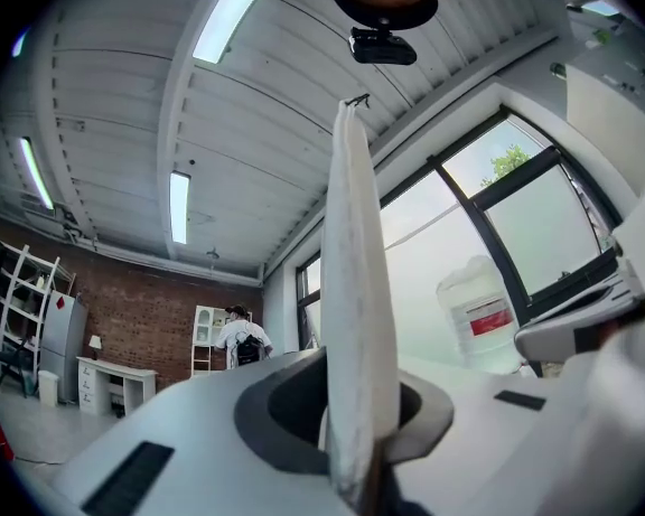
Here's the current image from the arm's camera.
Query: Tell me the distance from the camera to pixel (302,187).
Result: 1.99 metres
Query: Which is farther from the spot the photo was taken from, pixel (268,266) or pixel (442,235)?
Result: pixel (268,266)
Query: Is pixel (455,247) nearer the camera than pixel (296,143), or is it the reverse?
Result: pixel (455,247)
Query: Let me know the depth of pixel (381,190).
Result: 1.73 metres
Query: Estimate the distance that separates pixel (400,185) and pixel (296,143).
Result: 1.17 metres
Query: Say the depth of pixel (400,185).
Result: 1.63 metres
Query: Pixel (381,190) to pixel (442,235), how far?
Result: 0.84 metres
